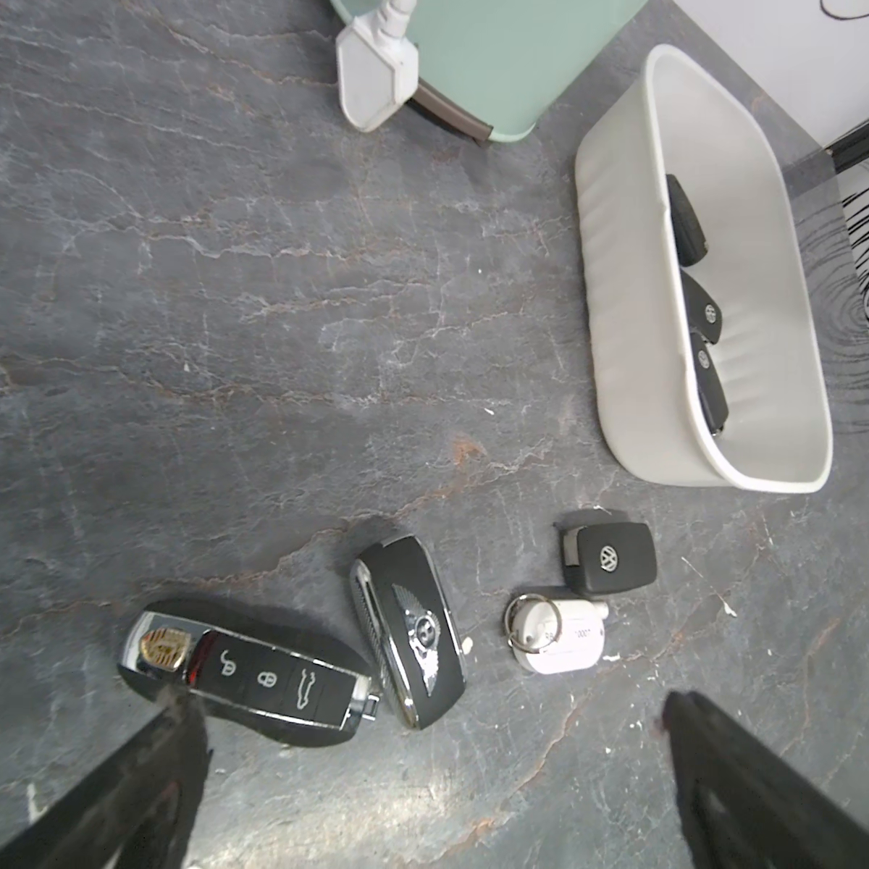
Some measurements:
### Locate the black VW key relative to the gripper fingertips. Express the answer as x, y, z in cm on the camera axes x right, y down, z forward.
(8.9, 0.8, 15.3)

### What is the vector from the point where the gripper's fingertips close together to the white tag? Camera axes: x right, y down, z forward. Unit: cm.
(5.8, 3.6, 13.0)

